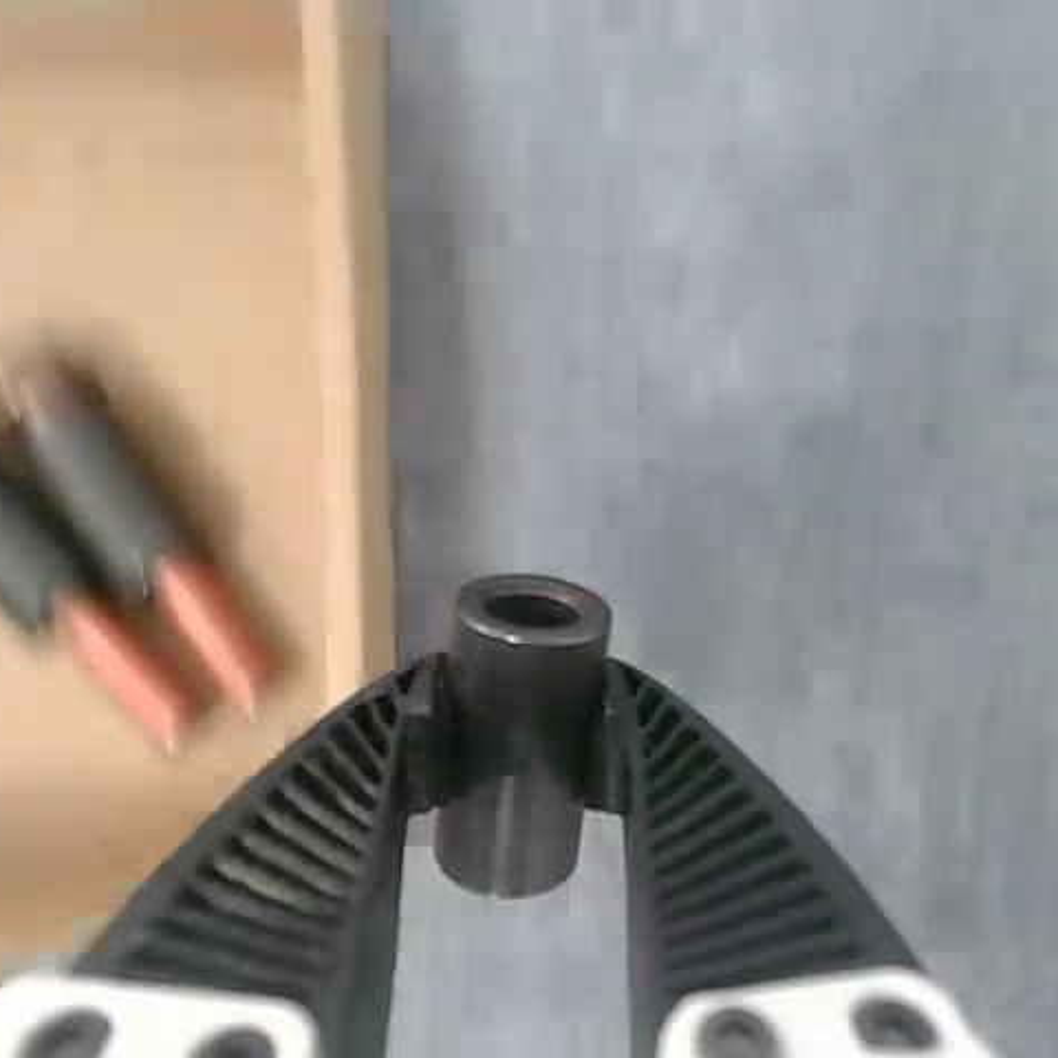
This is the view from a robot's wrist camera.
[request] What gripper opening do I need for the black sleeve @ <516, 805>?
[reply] 1.8 centimetres, roughly.
